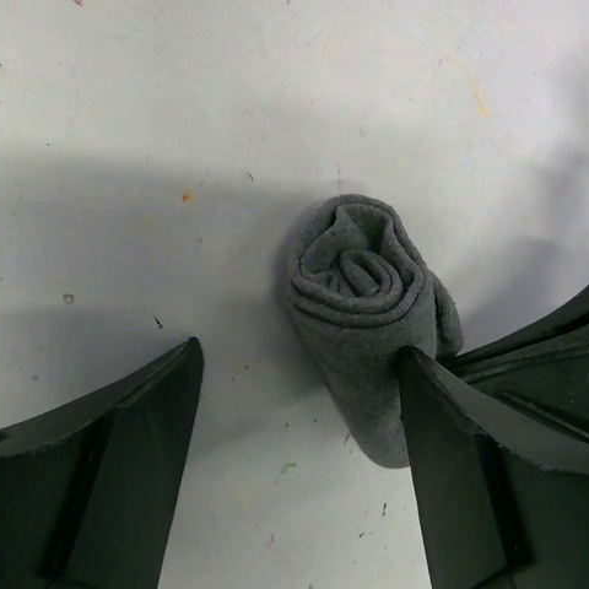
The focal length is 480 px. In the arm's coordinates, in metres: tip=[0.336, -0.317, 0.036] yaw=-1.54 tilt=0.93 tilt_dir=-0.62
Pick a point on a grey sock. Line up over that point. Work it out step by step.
Grey sock: at (365, 300)
Spot straight below the gripper: (259, 338)
Error right in the picture ≈ 0.019 m
Error up in the picture ≈ 0.016 m
Picture right, in the arm's axes = (cos(yaw), sin(yaw)) = (cos(-1.54), sin(-1.54)) = (0.031, -1.000)
Picture up, in the arm's axes = (-sin(yaw), cos(yaw)) = (1.000, 0.031)
Move = error right * picture right + error up * picture up = 0.019 * (0.031, -1.000) + 0.016 * (1.000, 0.031) = (0.017, -0.019) m
New position = tip + move = (0.336, -0.317) + (0.017, -0.019) = (0.353, -0.336) m
Length of the move = sqrt(0.017^2 + (-0.019)^2) = 0.025 m
Lined up before the move (within 0.02 m)? 0.025 >= 0.02, so no
